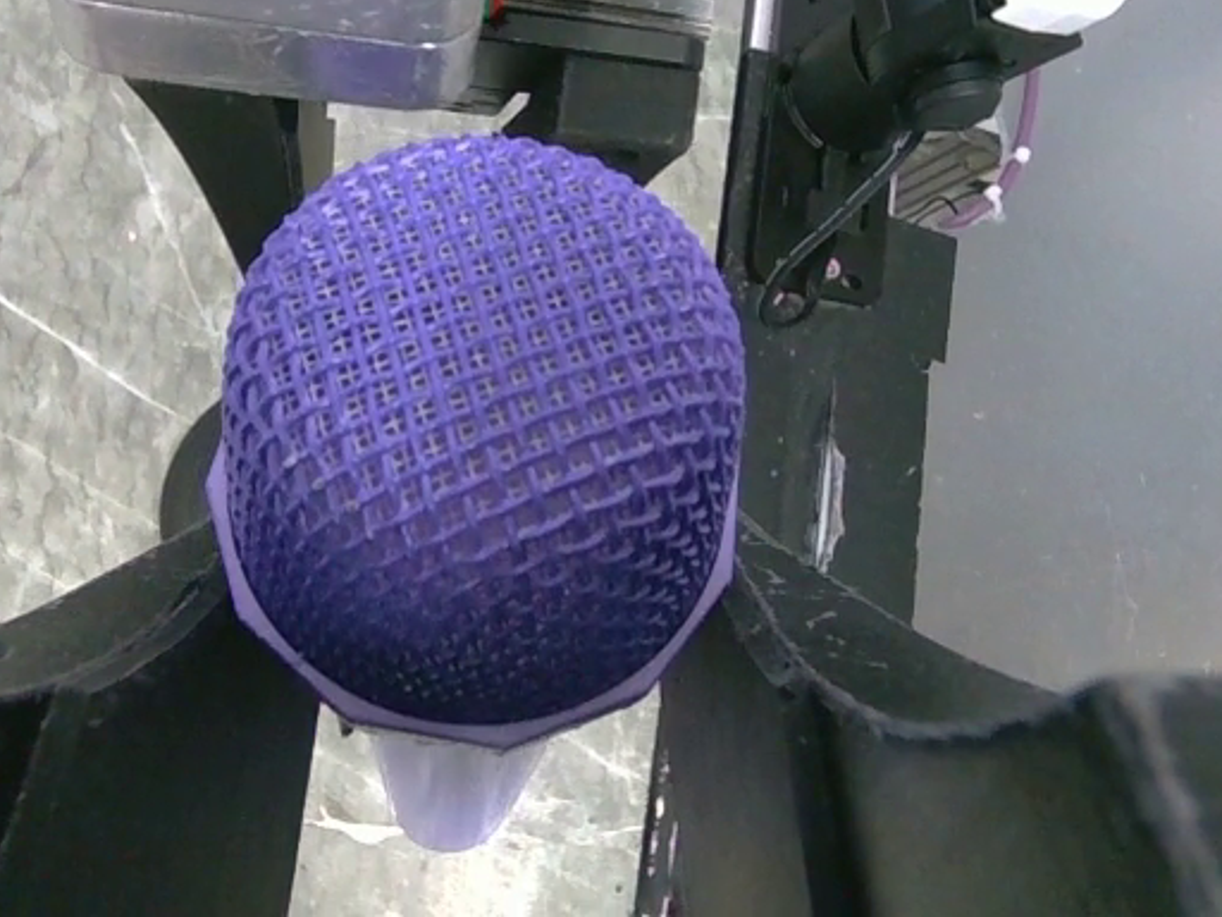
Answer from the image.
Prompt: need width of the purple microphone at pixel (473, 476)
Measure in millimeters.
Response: 51 mm

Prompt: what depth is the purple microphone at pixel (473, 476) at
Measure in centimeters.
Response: 7.9 cm

